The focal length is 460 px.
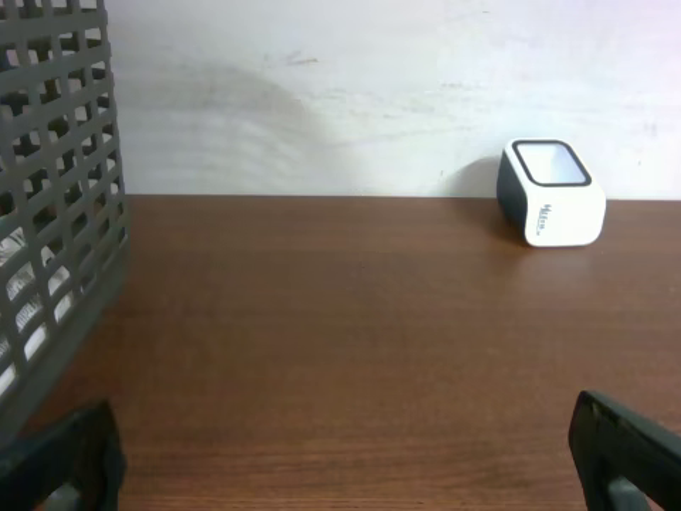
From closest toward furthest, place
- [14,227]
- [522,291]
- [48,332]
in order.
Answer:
[14,227], [48,332], [522,291]

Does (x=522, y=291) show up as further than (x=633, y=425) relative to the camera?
Yes

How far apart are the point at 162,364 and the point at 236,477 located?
0.12 meters

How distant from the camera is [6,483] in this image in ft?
0.22

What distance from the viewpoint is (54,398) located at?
316 millimetres

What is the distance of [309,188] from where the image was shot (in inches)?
24.78

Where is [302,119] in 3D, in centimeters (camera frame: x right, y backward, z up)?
(-4.7, -58.1, 17.1)

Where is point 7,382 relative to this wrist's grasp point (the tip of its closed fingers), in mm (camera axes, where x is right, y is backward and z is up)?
(-183, -158, -36)

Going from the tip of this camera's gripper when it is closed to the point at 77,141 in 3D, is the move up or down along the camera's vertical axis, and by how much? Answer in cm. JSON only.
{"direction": "up", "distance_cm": 10.8}

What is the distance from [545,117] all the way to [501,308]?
0.987ft

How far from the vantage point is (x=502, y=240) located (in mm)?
524

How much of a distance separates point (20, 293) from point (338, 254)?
298 millimetres

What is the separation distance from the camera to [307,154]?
1.982ft

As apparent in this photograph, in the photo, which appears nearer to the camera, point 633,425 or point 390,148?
point 633,425

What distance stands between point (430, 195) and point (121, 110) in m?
0.41

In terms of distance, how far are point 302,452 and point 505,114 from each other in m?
0.48

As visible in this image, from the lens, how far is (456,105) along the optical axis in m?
0.57

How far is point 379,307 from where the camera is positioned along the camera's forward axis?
16.25 inches

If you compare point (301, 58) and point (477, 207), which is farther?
point (477, 207)

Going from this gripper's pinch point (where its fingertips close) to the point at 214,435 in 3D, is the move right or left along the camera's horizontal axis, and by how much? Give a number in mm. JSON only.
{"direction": "left", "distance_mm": 80}

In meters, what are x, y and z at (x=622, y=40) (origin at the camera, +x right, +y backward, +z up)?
(0.332, -0.533, 0.254)

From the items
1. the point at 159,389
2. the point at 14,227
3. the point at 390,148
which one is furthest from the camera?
the point at 390,148

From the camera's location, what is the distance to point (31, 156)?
0.823 feet

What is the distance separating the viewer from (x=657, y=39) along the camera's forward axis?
20.94 inches

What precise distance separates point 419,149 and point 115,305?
15.84 inches

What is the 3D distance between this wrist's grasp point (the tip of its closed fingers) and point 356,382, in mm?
245

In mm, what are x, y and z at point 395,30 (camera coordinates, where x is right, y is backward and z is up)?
(63, -529, 260)
